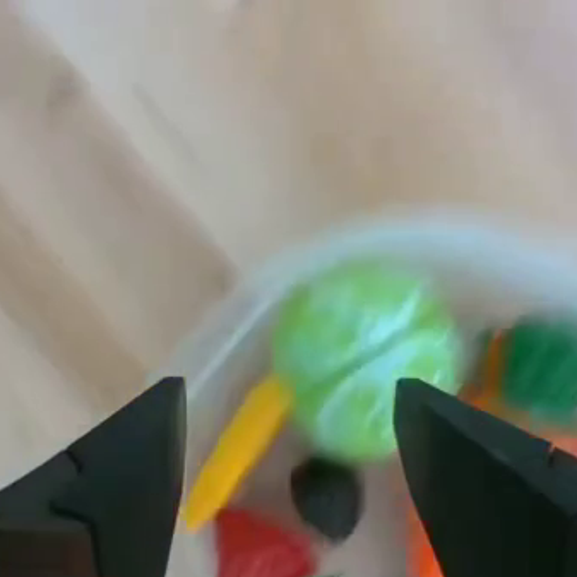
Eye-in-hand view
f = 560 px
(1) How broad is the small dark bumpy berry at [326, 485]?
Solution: 27 millimetres
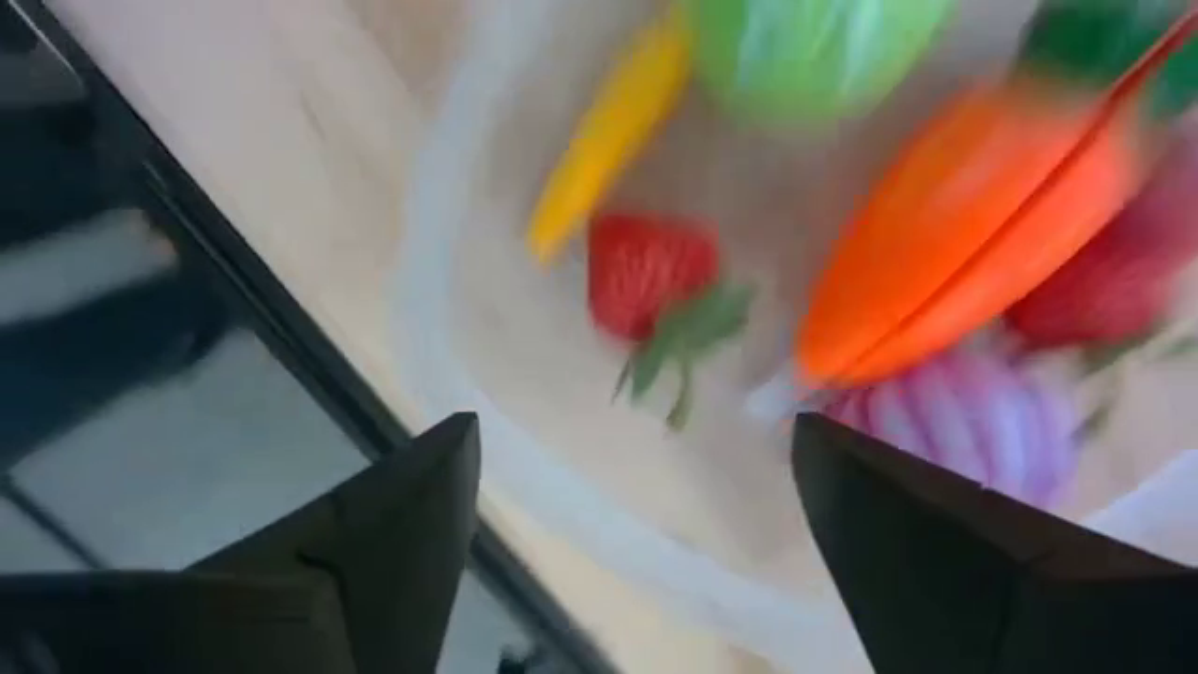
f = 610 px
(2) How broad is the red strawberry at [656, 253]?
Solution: 32 millimetres
